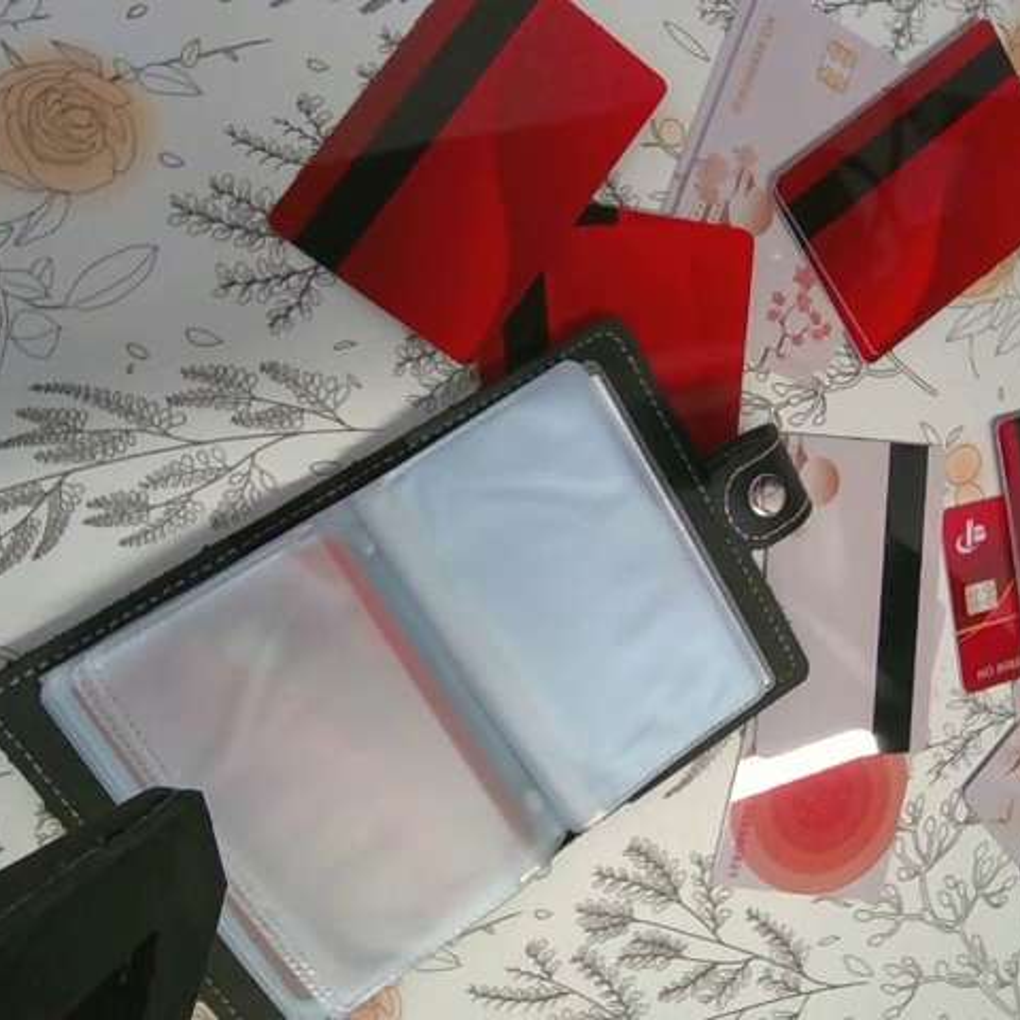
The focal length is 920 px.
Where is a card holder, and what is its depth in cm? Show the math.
Location: (445, 657)
Edges: (323, 485), (548, 860)
Span in pixels = sqrt((548 - 323)^2 + (860 - 485)^2) = 437 px
Physical span ≈ 10.0 cm
Depth = focal length * physical span / span in pixels = 920 * 10.0 / 437 = 21.1 cm
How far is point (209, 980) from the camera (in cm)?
19.5
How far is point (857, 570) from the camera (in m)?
0.248
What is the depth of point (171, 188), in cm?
19.1
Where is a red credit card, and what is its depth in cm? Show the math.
Location: (445, 185)
Edges: (374, 79), (568, 225)
Span in pixels = sqrt((568 - 374)^2 + (225 - 79)^2) = 243 px
Physical span ≈ 5.3 cm
Depth = focal length * physical span / span in pixels = 920 * 5.3 / 243 = 20.1 cm
